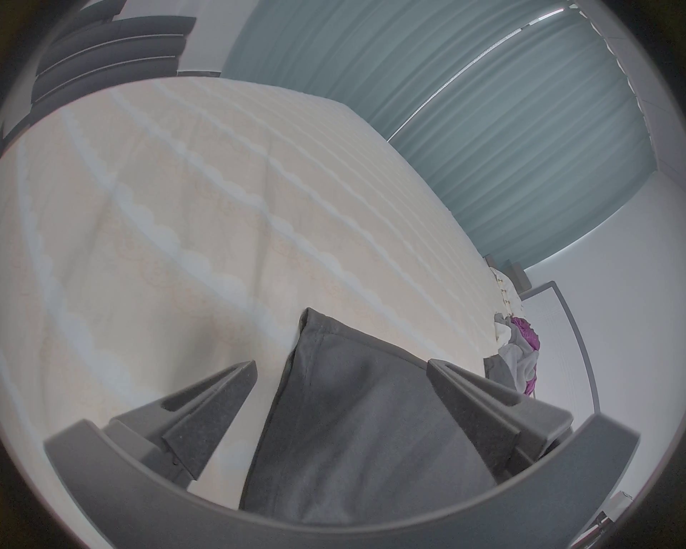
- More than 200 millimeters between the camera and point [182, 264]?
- No.
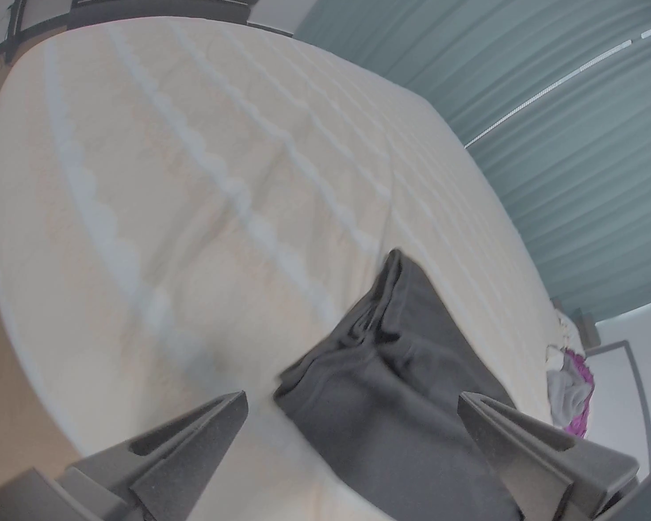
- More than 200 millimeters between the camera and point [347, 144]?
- Yes.
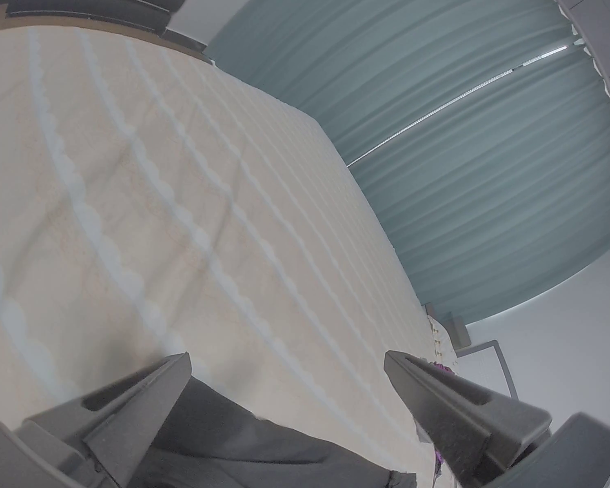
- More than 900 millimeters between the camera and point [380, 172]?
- Yes.
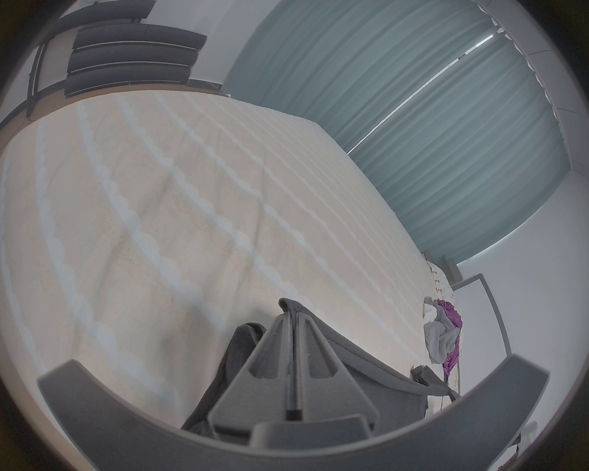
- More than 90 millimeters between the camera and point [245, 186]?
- Yes.
